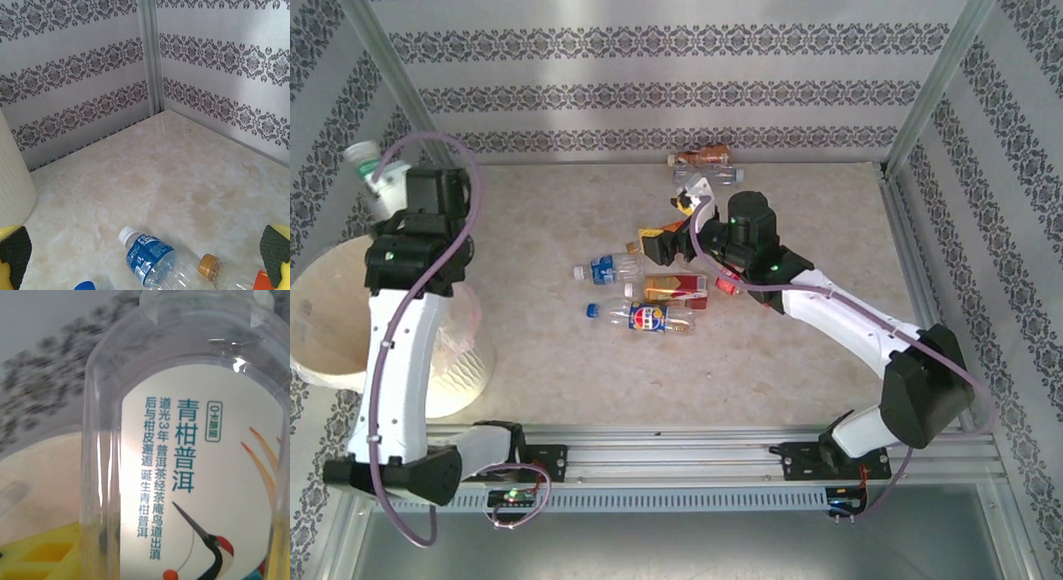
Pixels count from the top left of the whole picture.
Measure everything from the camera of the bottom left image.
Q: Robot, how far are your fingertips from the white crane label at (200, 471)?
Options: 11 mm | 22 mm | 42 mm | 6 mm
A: 42 mm
